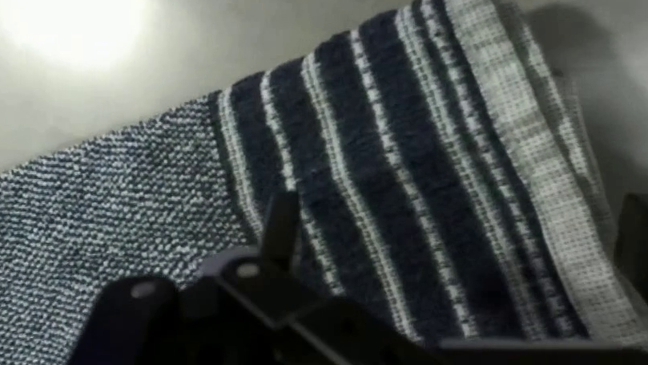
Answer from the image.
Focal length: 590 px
Which is farther from the spot the photo was taken from, point column 641, row 244 or point column 547, row 285?
Point column 547, row 285.
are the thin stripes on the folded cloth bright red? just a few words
no, they're whitish
Seen from the camera, which is farther off, the pale hem at column 537, row 152 or point column 135, row 126?
Point column 135, row 126.
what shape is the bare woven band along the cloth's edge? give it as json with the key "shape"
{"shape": "long straight strip"}
Determine whether point column 223, row 186 is positioned at a distance of less than 130 millimeters from the camera.
Nope.
What's the straight distance from the pale hem at column 537, row 152 over to point column 76, row 61?
221 millimeters.
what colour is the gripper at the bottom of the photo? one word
black
